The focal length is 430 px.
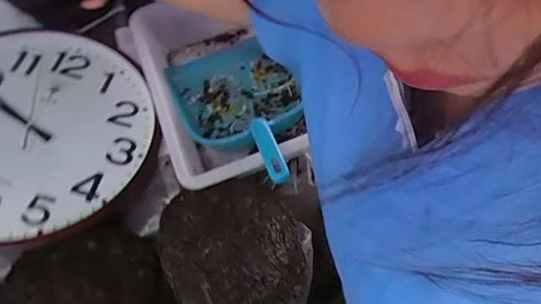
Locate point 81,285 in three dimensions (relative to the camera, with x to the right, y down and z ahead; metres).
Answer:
(-0.267, 0.189, 0.606)

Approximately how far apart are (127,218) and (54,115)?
23.6 cm

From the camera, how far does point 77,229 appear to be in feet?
2.05

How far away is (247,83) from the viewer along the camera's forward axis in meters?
0.81

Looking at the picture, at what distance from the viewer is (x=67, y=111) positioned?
0.75 metres

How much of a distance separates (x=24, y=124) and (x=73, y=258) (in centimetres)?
24.0

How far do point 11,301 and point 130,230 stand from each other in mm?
179

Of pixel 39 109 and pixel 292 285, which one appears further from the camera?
pixel 39 109

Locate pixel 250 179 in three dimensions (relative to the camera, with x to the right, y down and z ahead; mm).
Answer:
(-34, 47, 719)

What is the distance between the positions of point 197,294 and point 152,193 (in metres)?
0.20

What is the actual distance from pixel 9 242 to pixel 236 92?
1.427 ft

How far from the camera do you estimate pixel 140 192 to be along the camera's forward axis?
27.60 inches

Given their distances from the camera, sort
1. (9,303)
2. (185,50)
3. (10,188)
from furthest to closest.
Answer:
(185,50), (10,188), (9,303)

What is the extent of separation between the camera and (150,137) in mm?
746

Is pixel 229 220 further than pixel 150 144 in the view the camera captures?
No

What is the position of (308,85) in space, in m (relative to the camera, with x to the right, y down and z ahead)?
(0.037, -0.065, 0.415)

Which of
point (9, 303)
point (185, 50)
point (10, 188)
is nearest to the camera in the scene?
point (9, 303)

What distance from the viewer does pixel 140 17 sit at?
0.79 m

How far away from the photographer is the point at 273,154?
578 millimetres

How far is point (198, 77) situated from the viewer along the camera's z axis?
0.82 metres

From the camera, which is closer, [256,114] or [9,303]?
[9,303]

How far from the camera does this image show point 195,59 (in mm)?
850

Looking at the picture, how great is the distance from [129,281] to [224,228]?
16.1 cm
